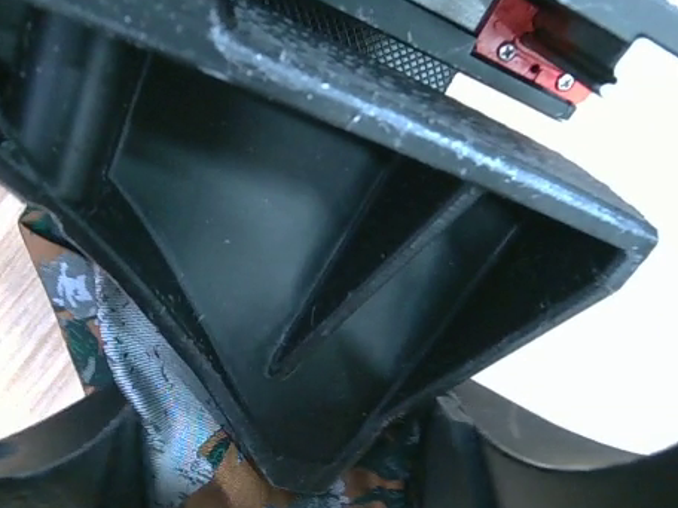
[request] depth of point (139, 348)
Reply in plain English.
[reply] Relative to the camera, point (139, 348) sits at a depth of 94 mm.
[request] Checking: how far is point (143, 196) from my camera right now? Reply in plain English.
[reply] From where the picture was taken, point (143, 196) is about 67 mm away.
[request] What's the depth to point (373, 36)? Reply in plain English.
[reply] The camera sees point (373, 36) at a depth of 72 mm.
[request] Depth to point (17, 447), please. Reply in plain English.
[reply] In camera coordinates, point (17, 447) has a depth of 73 mm.
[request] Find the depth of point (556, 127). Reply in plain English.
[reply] Relative to the camera, point (556, 127) sits at a depth of 169 mm.
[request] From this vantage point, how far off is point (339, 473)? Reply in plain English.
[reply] The distance between the camera and point (339, 473) comes out to 107 mm.
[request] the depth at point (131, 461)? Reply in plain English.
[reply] Looking through the camera, point (131, 461) is about 86 mm away.
